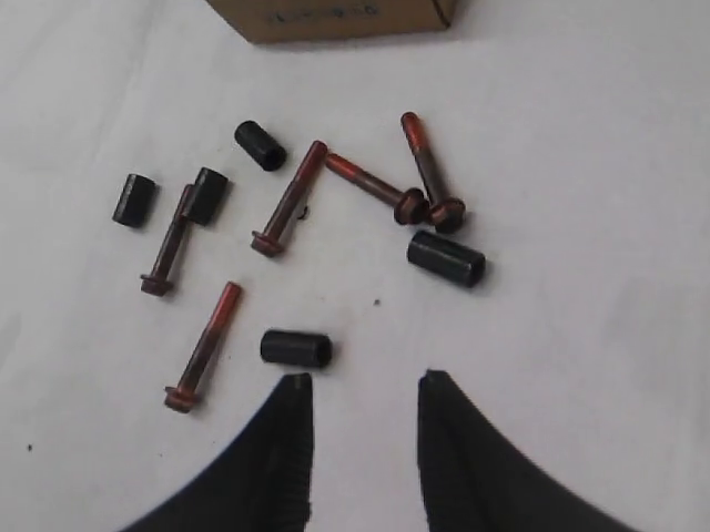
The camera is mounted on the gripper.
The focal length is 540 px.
how wide would u say the sleeve is
No need to be exact.
Approx. 2 cm.
Please report the distance between the lens and the bolt. No need to be exact.
Approx. 32 cm.
Can you estimate how long the sleeve is? No need to be exact.
Approx. 4 cm.
How far off is the sleeve from whoever took this picture? No need to be exact.
Approx. 29 cm.
If you measured straight from the sleeve at [296, 347] to the bolt at [202, 345] with a ruler, what would you get? No need to be exact.
Approx. 7 cm.
